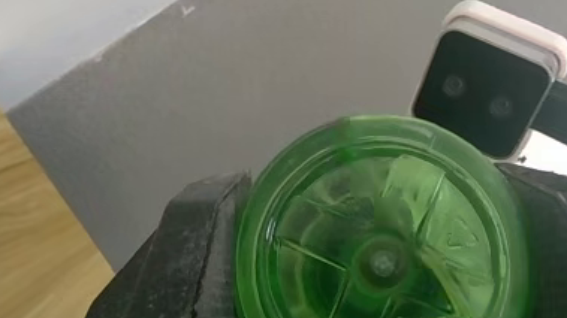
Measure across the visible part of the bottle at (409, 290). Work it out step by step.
Real span ≈ 4.0 cm
Edge pixels: (236, 288), (528, 293)
Span in pixels = sqrt((528 - 236)^2 + (293 - 288)^2) = 292 px
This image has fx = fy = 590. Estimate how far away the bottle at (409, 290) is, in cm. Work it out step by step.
Depth = focal length * real span / span in pixels = 590 * 4.0 / 292 = 8.1 cm
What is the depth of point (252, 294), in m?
0.083
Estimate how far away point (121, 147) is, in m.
0.712
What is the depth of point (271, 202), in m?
0.085
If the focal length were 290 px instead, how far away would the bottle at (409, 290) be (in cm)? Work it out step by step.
Depth = focal length * real span / span in pixels = 290 * 4.0 / 292 = 4.0 cm
